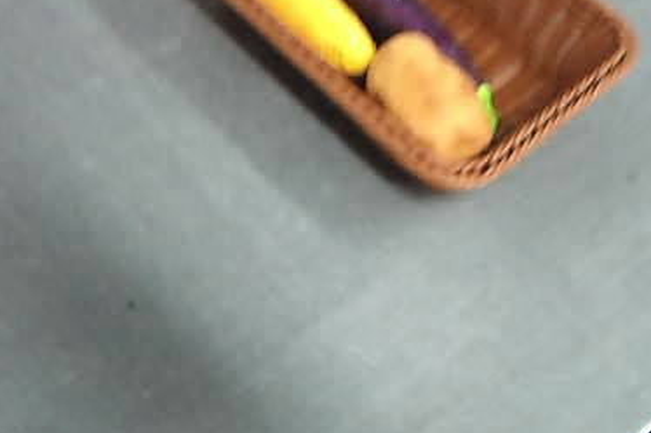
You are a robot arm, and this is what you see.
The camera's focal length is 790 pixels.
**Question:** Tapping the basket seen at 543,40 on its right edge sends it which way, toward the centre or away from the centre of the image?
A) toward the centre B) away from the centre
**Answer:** A

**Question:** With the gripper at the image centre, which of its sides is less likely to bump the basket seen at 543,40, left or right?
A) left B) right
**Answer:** A

